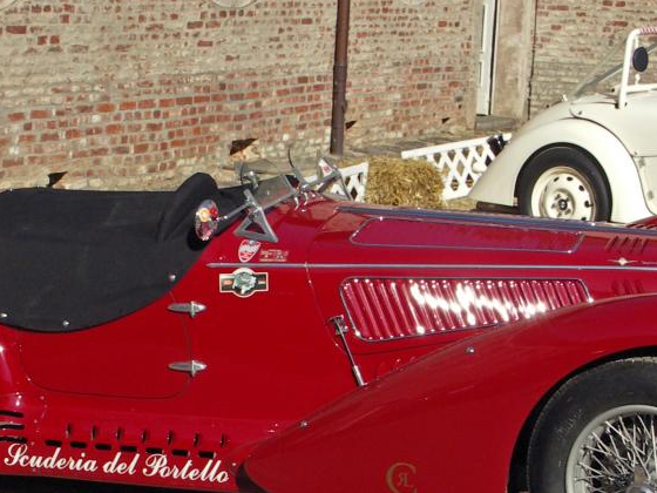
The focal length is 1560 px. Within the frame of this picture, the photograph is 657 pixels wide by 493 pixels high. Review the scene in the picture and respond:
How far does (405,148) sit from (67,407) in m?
11.1

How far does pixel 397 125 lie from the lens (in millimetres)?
17079

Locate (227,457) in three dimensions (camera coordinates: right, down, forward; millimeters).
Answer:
(-333, 690, 5067)

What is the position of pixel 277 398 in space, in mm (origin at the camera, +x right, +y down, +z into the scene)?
(-168, 500, 5100)

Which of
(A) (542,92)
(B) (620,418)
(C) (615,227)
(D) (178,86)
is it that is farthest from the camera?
(A) (542,92)

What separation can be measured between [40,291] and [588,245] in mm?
1848

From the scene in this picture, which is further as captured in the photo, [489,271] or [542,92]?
[542,92]

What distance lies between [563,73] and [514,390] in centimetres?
1582

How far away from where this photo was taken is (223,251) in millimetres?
5171

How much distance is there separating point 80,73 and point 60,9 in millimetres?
540

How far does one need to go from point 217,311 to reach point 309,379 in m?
0.38

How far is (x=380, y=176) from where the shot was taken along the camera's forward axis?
1236 cm

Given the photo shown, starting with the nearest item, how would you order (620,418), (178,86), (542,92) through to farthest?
(620,418) < (178,86) < (542,92)

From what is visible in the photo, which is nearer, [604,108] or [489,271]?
[489,271]

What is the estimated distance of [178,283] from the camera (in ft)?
17.0

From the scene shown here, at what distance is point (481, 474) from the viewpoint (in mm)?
4579

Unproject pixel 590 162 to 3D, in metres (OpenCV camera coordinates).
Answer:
(1.82, -0.58, 10.93)

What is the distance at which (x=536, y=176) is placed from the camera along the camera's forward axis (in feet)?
36.7

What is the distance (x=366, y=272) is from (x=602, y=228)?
838mm

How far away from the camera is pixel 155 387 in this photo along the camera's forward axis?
5.20 m

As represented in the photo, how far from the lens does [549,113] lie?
37.5ft

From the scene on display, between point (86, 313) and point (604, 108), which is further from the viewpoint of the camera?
point (604, 108)

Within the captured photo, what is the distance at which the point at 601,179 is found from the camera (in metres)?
10.9
